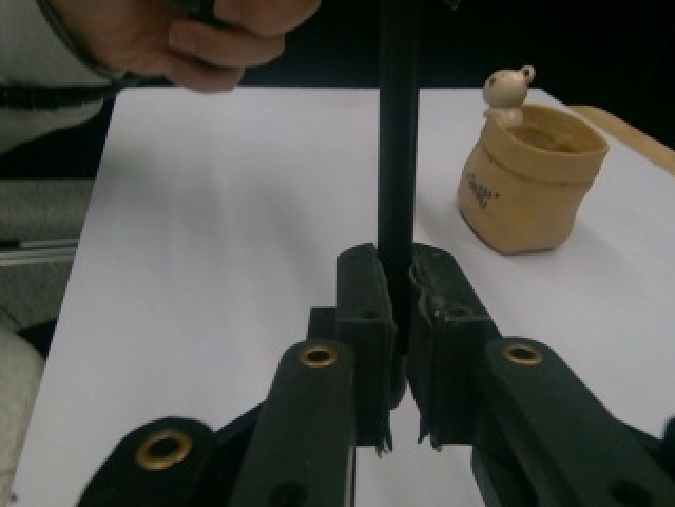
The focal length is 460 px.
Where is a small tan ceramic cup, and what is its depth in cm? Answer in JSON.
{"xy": [534, 161], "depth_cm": 26.3}
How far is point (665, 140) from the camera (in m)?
1.286
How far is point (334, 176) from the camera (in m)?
0.364
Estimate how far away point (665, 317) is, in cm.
27.4
